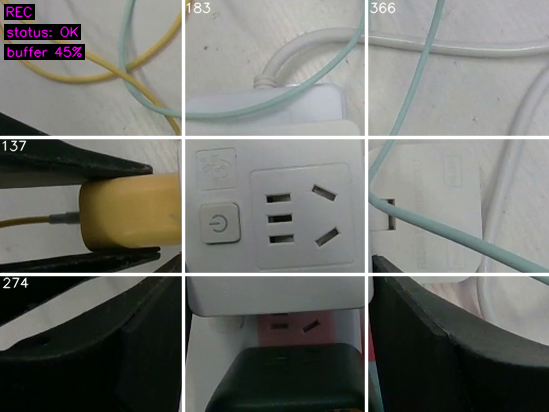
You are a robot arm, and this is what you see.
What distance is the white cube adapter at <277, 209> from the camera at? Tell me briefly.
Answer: 13.1 cm or so.
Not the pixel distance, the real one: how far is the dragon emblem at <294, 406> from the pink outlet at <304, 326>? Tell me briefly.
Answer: They're about 5.7 cm apart.
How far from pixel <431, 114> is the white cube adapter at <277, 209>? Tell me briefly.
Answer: Looks like 12.1 cm.
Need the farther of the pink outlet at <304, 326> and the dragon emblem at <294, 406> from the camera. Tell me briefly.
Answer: The pink outlet is the more distant one.
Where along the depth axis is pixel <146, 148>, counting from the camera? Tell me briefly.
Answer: Maybe 23.2 cm.
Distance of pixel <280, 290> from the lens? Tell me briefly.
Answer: Its depth is about 13.0 cm.
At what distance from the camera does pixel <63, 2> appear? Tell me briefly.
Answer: Somewhere near 24.4 cm.
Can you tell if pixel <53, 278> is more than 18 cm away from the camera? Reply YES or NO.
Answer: NO.
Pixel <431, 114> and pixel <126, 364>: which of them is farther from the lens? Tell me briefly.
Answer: Pixel <431, 114> is more distant.
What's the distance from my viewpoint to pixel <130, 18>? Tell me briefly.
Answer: About 23.7 cm.
